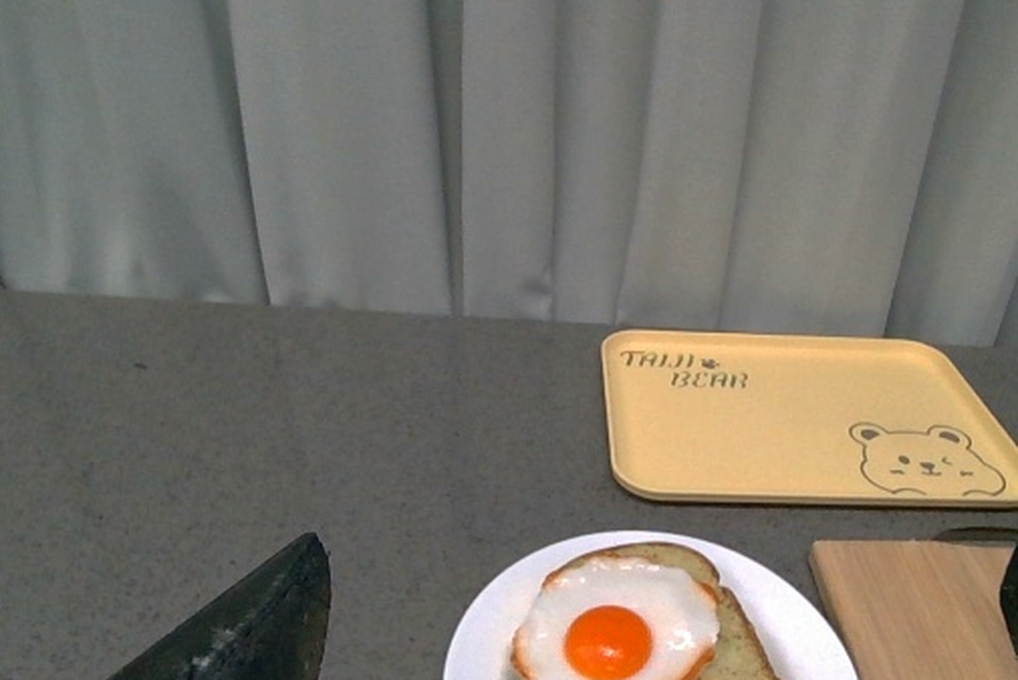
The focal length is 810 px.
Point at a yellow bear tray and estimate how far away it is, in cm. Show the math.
Position in the image: (722, 416)
Edge pixels: (608, 414), (999, 424)
Size in pixels = √((999 − 608)² + (424 − 414)²) = 391 px
Real size ≈ 31.3 cm
Depth = focal length × real size ÷ size in pixels = 810 × 31.3 ÷ 391 = 64.8 cm
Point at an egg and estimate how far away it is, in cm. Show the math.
Position in the image: (615, 636)
Edge pixels: (528, 613), (707, 661)
Size in pixels = √((707 − 528)² + (661 − 613)²) = 185 px
Real size ≈ 8.7 cm
Depth = focal length × real size ÷ size in pixels = 810 × 8.7 ÷ 185 = 38.1 cm
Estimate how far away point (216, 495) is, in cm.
52.4
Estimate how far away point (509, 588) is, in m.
0.419
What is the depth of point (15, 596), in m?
0.442
